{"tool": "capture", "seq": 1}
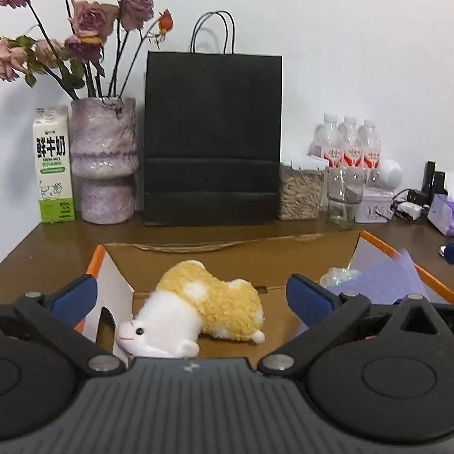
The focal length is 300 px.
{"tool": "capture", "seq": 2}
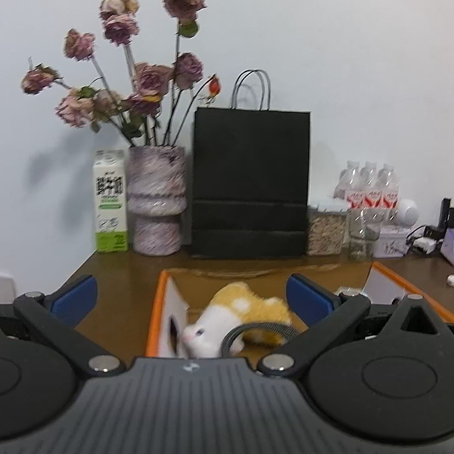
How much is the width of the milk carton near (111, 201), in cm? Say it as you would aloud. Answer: Seven centimetres.
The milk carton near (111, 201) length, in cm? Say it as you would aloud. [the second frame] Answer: Twenty-four centimetres.
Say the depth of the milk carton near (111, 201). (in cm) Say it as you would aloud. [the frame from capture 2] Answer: Sixty-five centimetres.
